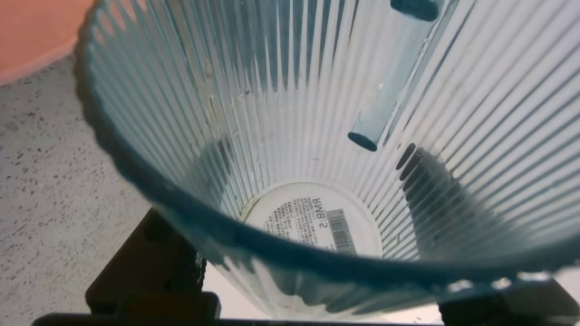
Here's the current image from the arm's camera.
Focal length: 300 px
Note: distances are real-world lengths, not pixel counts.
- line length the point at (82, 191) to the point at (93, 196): 0.016 meters
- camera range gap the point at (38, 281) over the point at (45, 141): 0.056 meters
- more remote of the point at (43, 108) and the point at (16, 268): the point at (16, 268)
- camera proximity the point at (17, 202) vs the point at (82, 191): the point at (17, 202)
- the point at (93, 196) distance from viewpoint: 0.245 meters
